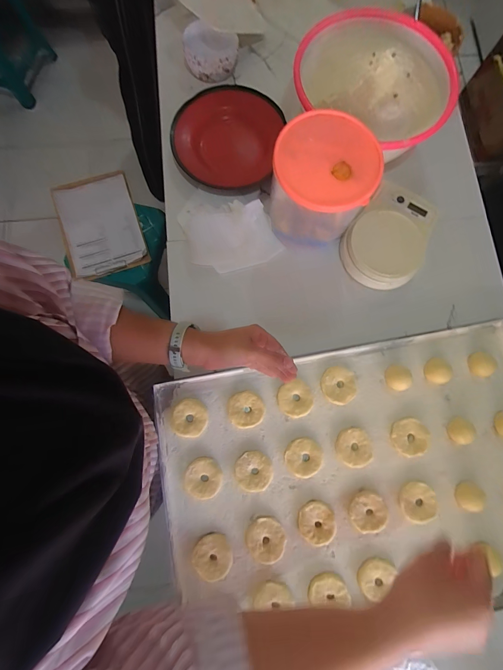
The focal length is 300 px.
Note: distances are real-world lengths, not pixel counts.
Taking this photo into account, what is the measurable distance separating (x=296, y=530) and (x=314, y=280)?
1.353ft

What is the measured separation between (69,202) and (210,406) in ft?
2.796

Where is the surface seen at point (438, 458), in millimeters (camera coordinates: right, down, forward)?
(302, 199, 478)

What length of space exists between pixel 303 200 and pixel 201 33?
46.3 cm

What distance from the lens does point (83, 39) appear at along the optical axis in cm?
153.8

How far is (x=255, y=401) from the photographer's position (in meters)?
0.480

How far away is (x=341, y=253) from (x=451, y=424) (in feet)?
1.108

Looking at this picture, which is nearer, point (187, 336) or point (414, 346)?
point (187, 336)

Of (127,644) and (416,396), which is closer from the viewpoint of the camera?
(127,644)

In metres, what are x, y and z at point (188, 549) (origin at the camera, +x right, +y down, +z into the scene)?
(-0.093, 0.316, 0.435)

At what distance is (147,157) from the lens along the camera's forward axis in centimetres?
145.3

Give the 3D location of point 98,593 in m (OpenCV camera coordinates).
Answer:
(-0.103, 0.175, 0.200)

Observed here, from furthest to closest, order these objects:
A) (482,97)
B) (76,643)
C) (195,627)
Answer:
1. (482,97)
2. (195,627)
3. (76,643)

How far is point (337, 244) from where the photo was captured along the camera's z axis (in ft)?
1.705

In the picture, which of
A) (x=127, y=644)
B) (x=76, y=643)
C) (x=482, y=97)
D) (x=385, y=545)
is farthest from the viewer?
(x=482, y=97)

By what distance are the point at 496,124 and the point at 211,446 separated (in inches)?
67.32

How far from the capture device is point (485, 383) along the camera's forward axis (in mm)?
499

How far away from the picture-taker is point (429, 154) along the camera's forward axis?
534 mm

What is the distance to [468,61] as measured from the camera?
1469 millimetres

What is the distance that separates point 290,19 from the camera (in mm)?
679

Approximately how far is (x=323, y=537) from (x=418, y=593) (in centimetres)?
17.3

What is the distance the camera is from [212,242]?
49.7 cm

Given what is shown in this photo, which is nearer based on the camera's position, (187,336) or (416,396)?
(187,336)
